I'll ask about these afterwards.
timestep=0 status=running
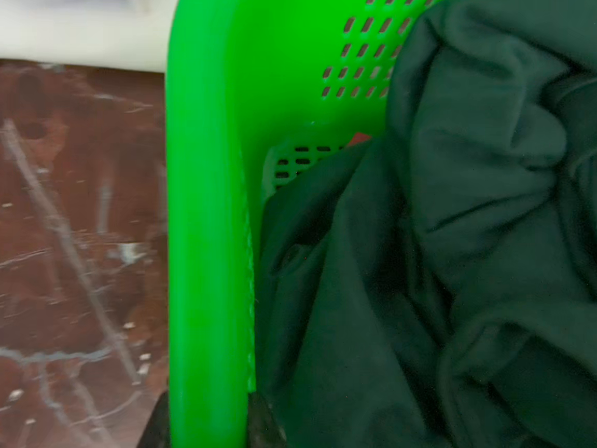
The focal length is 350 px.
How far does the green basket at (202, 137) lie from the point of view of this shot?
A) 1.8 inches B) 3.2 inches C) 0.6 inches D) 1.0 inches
B

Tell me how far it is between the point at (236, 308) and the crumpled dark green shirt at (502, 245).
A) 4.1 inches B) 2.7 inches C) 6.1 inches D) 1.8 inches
A

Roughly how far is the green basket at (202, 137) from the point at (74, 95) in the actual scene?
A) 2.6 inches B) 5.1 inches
B

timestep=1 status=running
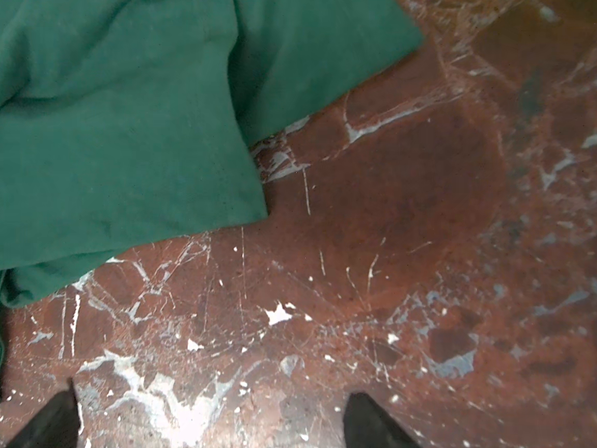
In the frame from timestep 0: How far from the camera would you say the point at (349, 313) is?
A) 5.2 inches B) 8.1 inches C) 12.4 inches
A

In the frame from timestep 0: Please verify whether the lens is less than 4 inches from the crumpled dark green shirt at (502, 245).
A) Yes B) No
B

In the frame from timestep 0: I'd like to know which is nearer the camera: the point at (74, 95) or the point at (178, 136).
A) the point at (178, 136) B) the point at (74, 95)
A

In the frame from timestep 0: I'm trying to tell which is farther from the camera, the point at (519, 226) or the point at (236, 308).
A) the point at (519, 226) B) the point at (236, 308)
A

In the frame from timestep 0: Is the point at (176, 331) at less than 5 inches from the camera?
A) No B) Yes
B

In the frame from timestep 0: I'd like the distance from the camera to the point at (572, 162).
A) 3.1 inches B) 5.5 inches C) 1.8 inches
B

